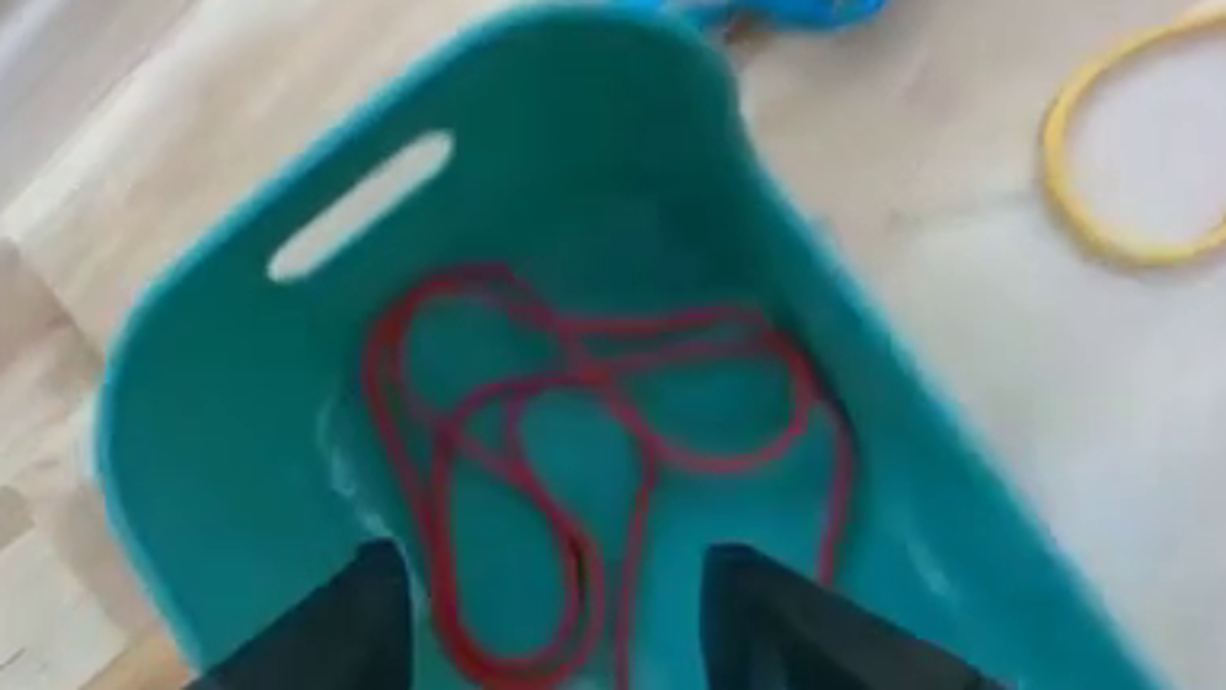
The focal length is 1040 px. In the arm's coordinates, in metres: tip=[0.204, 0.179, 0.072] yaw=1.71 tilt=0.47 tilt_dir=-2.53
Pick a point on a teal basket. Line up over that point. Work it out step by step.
Teal basket: pixel (595, 186)
Going straight down, the gripper lands at: (625, 539)
Gap right in the image ≈ -0.004 m
Gap up in the image ≈ 0.061 m
Image right, in the arm's axes = (cos(yaw), sin(yaw)) = (cos(1.71), sin(1.71)) = (-0.139, 0.990)
Image up, in the arm's axes = (-sin(yaw), cos(yaw)) = (-0.990, -0.139)
Move = gap right × image right + gap up × image up = -0.004 × (-0.139, 0.990) + 0.061 × (-0.990, -0.139) = (-0.060, -0.012) m
Goal = tip + move = (0.204, 0.179) + (-0.060, -0.012) = (0.144, 0.167) m
Distance to move = √((-0.060)² + (-0.012)²) = 0.061 m
Lined up already (within 0.02 m)? 0.061 ≥ 0.02, so no
